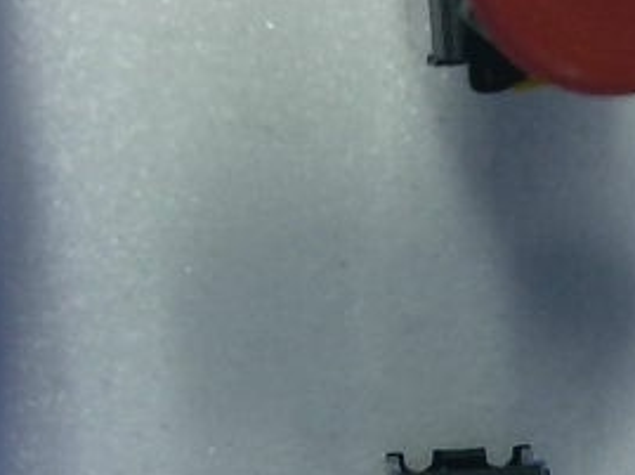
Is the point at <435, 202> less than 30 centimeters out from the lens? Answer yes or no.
yes
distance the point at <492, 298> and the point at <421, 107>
3.9 centimeters
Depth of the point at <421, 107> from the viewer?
19.9 centimeters
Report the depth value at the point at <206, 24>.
19.7 centimeters
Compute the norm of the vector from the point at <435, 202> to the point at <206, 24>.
5.2 centimeters
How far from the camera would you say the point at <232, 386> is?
20.9 centimeters
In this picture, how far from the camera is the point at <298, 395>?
20.9 centimeters
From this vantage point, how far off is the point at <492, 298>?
20.6 centimeters
